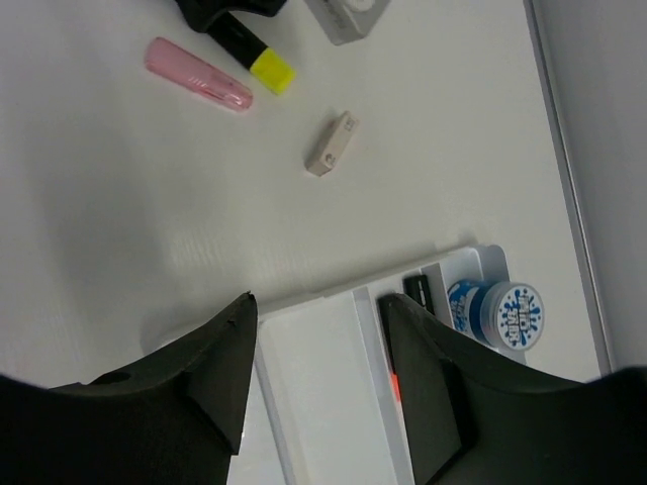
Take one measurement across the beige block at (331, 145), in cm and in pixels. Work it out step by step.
Physical size ≈ 6.1 cm
Opposite edges: (314, 174), (351, 114)
Size in the image = √((351 - 314)² + (174 - 114)²) = 70 px
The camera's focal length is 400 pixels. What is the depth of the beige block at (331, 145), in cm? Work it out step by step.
Distance from the camera = focal length × physical size / size in the image = 400 × 6.1 / 70 = 34.9 cm
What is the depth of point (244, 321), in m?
0.12
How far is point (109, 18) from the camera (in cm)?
30.0
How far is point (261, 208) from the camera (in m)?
0.34
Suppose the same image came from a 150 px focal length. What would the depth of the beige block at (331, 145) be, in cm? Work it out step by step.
Distance from the camera = focal length × physical size / size in the image = 150 × 6.1 / 70 = 13.1 cm
